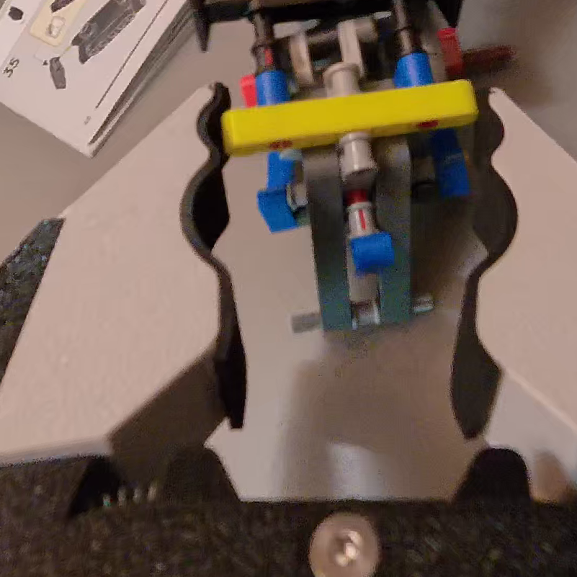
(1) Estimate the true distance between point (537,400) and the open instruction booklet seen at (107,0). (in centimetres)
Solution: 24.5
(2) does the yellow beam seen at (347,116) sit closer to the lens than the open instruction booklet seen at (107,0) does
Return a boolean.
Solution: True
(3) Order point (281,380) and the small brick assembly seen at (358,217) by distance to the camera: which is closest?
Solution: small brick assembly seen at (358,217)
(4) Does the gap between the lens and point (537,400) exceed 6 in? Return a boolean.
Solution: False
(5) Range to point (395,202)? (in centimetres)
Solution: 12.7
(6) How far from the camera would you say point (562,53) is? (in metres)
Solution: 0.165
